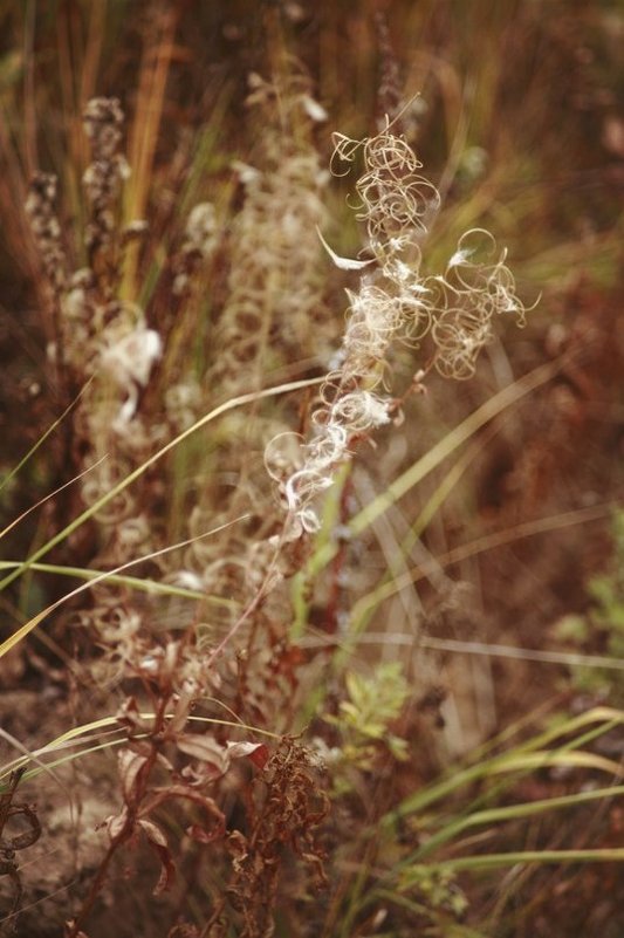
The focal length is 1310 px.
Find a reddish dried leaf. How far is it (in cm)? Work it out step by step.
Location: (160, 854)
Opposite edges: (146, 819), (169, 888)
Apparent size = √((169 - 146)² + (888 - 819)²) = 73 px
Actual size ≈ 3.0 cm
Distance from the camera = focal length · actual size / apparent size = 1310 · 3.0 / 73 = 53.8 cm
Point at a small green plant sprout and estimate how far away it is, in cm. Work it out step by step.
Location: (369, 720)
Opposite edges: (341, 793), (390, 662)
Apparent size = √((390 - 341)² + (793 - 662)²) = 140 px
Actual size ≈ 7.1 cm
Distance from the camera = focal length · actual size / apparent size = 1310 · 7.1 / 140 = 66.4 cm
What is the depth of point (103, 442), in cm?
75.0
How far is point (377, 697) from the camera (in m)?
0.681
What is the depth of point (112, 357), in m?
0.689
